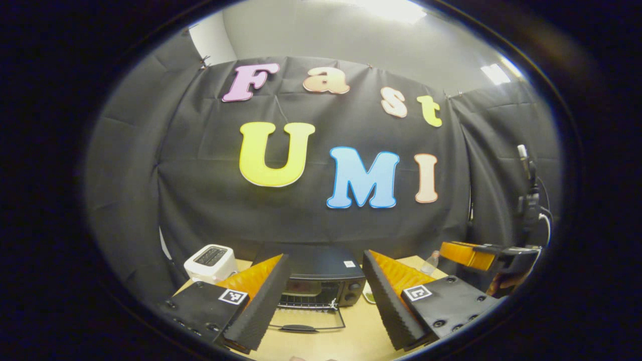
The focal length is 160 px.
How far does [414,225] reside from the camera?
2.569ft

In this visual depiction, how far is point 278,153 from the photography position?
2.245 ft

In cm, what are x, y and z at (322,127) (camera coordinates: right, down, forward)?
(0.6, -30.2, 70.2)

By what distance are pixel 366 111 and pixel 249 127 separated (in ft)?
1.92

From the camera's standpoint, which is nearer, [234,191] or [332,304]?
[332,304]

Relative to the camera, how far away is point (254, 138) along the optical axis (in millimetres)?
648

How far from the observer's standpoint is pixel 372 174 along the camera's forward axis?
736 millimetres

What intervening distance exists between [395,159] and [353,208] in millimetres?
359

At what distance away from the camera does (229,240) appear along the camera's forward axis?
2.142ft

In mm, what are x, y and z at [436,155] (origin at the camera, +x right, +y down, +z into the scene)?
(716, -208, 802)

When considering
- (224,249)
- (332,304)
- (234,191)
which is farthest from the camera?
(234,191)

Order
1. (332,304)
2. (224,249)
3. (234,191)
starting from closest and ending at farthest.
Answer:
(332,304), (224,249), (234,191)

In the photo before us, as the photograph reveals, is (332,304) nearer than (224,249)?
Yes

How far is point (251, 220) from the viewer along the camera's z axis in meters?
0.66

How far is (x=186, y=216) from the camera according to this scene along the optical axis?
23.62 inches

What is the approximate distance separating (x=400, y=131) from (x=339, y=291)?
88.8cm

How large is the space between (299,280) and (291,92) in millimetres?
880

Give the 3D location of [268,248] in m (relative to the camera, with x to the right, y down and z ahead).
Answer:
(-0.197, 0.270, 0.525)

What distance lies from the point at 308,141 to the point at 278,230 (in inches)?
18.85

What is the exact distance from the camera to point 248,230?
0.66 m

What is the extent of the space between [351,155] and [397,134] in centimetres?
31.5

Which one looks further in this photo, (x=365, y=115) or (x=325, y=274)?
(x=365, y=115)

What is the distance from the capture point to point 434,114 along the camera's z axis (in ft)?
2.64
